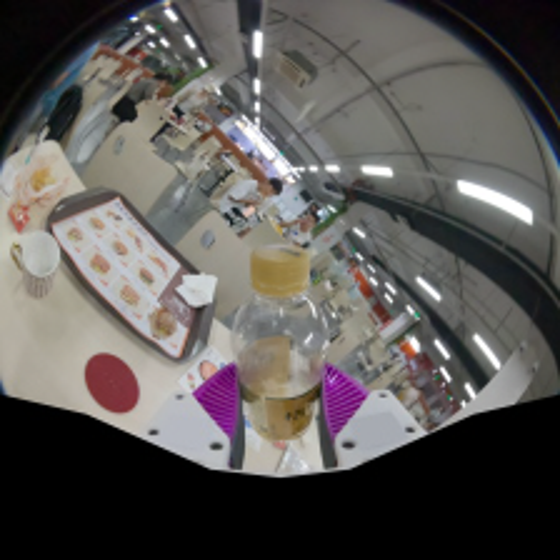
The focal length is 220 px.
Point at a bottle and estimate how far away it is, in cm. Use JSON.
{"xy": [278, 336], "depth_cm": 9.2}
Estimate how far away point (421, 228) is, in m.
3.640
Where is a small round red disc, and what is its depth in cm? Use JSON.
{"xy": [118, 388], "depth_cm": 20.6}
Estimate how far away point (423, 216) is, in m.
3.317
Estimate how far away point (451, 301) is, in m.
4.491
